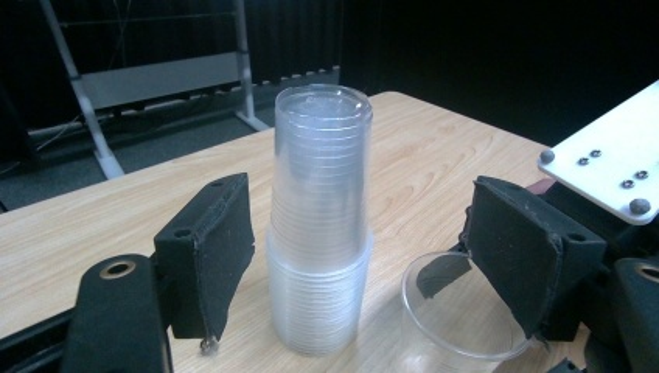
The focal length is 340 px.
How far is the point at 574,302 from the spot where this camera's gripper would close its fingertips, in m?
0.061

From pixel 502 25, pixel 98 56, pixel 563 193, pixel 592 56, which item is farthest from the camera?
pixel 98 56

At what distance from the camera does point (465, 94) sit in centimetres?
117.5

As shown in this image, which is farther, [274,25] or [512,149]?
[274,25]

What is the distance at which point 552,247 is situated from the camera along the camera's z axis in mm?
71

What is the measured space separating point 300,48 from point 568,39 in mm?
1939

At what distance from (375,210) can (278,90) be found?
7.110ft

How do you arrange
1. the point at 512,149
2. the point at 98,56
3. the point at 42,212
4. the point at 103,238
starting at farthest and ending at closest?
the point at 98,56 → the point at 512,149 → the point at 42,212 → the point at 103,238

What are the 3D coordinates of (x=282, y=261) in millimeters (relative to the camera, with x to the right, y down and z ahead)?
(-27, 45, 202)

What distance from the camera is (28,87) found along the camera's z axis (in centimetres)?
158.3

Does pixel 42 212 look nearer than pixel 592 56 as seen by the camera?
Yes

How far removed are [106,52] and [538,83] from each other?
1.761 metres

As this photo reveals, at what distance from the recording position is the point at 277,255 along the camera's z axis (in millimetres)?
203

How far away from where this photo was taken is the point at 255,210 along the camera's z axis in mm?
384

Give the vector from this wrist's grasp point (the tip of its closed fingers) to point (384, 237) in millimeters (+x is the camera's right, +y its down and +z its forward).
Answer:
(49, 47, 244)

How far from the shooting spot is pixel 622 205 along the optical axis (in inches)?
5.98

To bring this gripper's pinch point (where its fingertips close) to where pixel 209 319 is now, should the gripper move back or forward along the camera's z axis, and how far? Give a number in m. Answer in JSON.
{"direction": "back", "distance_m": 0.038}

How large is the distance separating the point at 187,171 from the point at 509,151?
0.485 meters

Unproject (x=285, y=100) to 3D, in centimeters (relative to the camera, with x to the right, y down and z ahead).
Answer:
(-2.2, -4.4, 17.1)

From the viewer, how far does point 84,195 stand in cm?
39.0

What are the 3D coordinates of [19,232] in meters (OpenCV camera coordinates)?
(-0.309, 0.046, 0.335)

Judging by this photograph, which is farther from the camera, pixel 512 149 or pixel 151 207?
pixel 512 149

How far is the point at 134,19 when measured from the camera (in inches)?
60.42

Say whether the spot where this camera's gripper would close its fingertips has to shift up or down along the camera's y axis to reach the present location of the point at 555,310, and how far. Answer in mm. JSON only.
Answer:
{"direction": "down", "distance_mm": 21}

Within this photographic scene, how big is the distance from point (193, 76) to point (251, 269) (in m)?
1.557

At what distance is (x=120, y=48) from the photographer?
5.146 ft

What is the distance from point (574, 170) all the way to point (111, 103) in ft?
5.550
